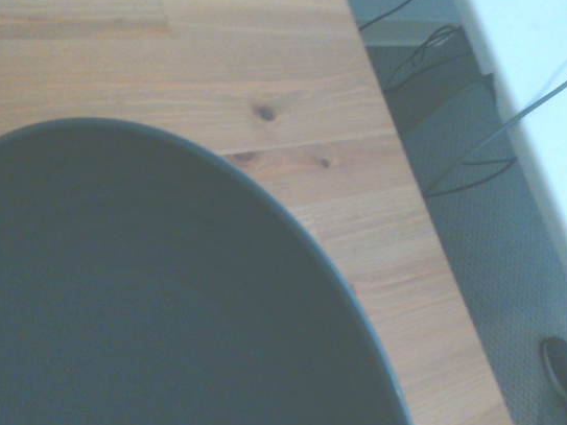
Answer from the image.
Range to the spot at (312, 181)?
19.0in or so.
Range to the spot at (527, 136)?
24.0in or so.
Range to the spot at (362, 250)?
18.9in or so.
Range to the spot at (258, 97)?
19.1in or so.
